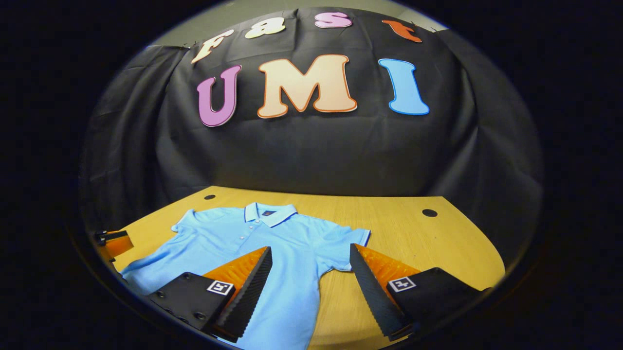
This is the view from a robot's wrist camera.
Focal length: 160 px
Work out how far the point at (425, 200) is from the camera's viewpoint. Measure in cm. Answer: 47.6
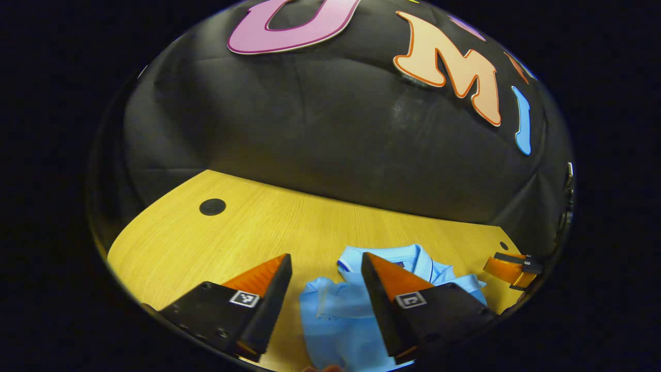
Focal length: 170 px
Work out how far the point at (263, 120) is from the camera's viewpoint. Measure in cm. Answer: 26.0
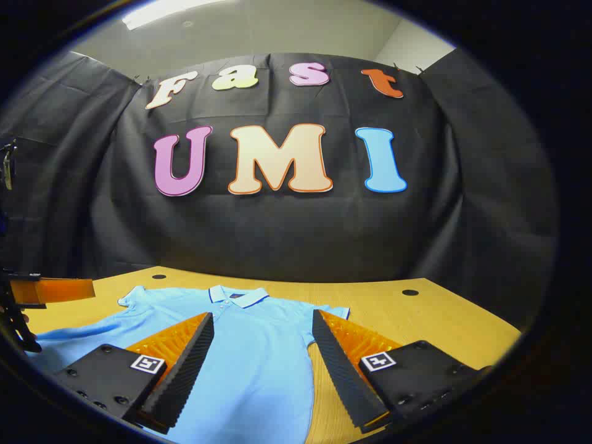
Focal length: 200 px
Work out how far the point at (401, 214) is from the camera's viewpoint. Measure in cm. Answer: 64.2
